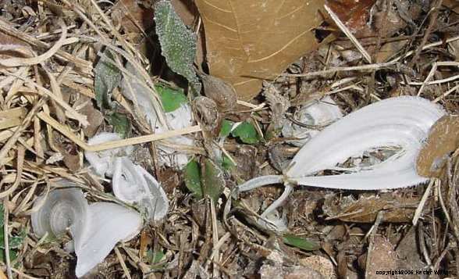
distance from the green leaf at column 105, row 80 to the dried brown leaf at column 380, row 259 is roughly 149 mm
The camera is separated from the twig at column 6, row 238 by 409 mm.
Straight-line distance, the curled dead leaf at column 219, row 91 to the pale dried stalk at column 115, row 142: 53 mm.
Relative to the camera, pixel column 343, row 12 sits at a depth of 415 mm.
